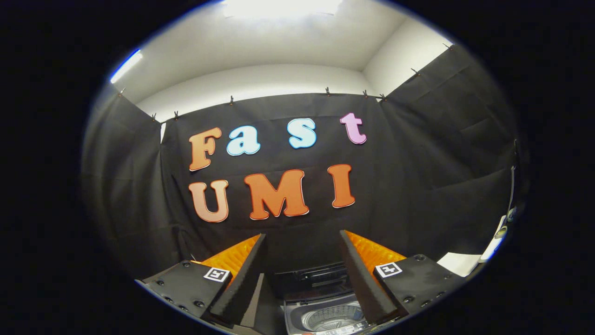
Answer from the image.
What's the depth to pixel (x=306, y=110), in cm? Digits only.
106.7
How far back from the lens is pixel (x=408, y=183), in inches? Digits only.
38.1
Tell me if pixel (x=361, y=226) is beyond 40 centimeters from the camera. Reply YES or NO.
YES
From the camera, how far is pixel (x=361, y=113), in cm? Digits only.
112.7
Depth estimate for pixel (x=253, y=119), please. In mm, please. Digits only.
1000
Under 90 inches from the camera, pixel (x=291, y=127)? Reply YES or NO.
YES
